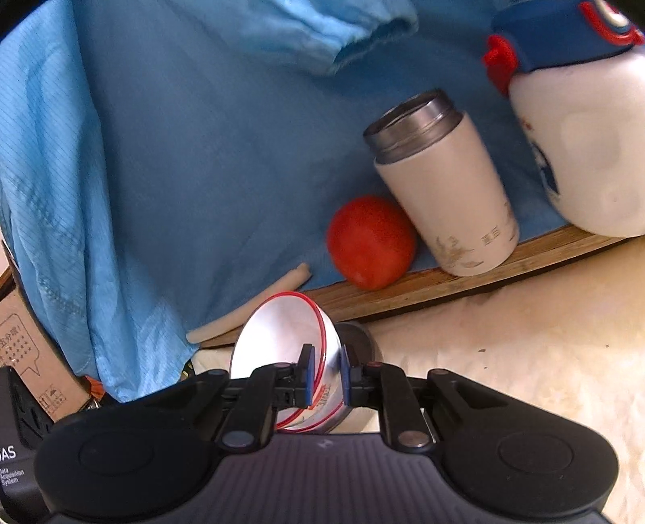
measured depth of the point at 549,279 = 173 mm
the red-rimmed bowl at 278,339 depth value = 181 mm
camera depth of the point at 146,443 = 47 mm
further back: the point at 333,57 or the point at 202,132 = the point at 202,132
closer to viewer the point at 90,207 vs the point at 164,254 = the point at 90,207
